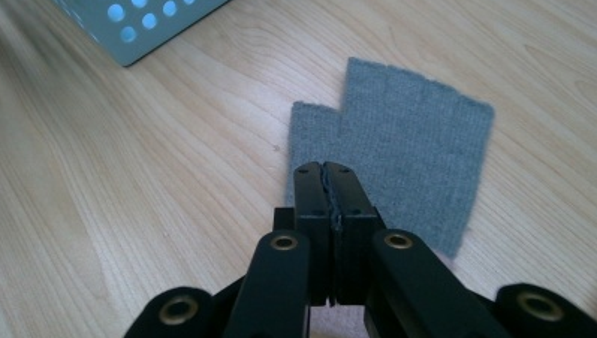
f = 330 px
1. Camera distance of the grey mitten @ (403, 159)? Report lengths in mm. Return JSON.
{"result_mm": 186}
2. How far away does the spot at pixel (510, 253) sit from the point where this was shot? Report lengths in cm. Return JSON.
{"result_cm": 16.9}
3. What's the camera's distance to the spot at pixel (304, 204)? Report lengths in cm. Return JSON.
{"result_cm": 8.0}
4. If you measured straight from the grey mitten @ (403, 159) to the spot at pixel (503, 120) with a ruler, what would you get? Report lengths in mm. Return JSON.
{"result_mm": 72}
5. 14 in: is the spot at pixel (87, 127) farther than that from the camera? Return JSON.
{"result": false}
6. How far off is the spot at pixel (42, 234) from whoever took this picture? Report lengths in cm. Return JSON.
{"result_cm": 16.3}
